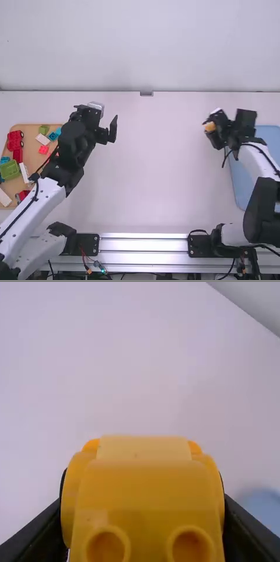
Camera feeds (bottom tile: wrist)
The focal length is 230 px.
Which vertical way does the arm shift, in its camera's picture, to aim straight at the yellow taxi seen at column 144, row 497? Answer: Up
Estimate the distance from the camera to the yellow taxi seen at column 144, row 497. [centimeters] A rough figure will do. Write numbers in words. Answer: Seven centimetres
